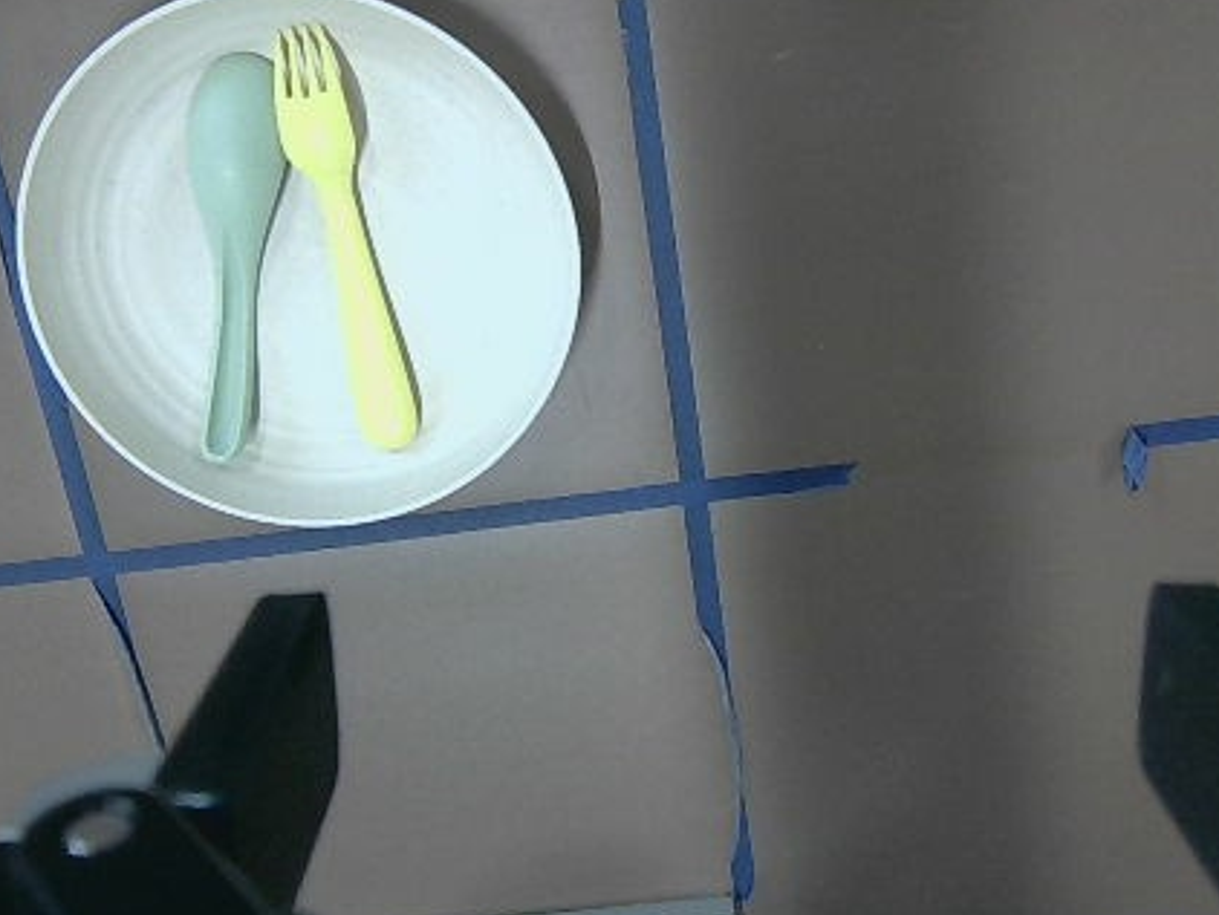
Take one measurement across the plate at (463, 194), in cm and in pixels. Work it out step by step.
Real span ≈ 19.5 cm
Opposite edges: (18, 254), (579, 254)
Apparent span = 579 - 18 = 561 px
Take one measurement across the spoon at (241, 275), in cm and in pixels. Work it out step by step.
Real span ≈ 13.9 cm
Opposite edges: (231, 53), (249, 428)
Apparent span = √((249 - 231)² + (428 - 53)²) = 375 px
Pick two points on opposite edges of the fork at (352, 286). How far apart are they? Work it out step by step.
Real span ≈ 15.6 cm
Opposite edges: (295, 26), (388, 449)
Apparent span = √((388 - 295)² + (449 - 26)²) = 433 px
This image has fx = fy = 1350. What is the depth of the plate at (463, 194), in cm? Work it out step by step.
Distance = focal length × real span / apparent span = 1350 × 19.5 / 561 = 46.9 cm
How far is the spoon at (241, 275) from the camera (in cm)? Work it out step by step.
Distance = focal length × real span / apparent span = 1350 × 13.9 / 375 = 50.0 cm
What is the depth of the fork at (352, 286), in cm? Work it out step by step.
Distance = focal length × real span / apparent span = 1350 × 15.6 / 433 = 48.6 cm
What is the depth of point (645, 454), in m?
0.52
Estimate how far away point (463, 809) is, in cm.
56.3
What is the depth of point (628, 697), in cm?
54.8
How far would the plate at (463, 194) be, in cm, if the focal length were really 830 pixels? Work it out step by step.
Distance = focal length × real span / apparent span = 830 × 19.5 / 561 = 28.9 cm
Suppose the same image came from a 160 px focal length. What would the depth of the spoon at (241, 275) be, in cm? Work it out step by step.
Distance = focal length × real span / apparent span = 160 × 13.9 / 375 = 5.9 cm
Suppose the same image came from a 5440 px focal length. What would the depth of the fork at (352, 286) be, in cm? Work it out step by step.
Distance = focal length × real span / apparent span = 5440 × 15.6 / 433 = 196.0 cm
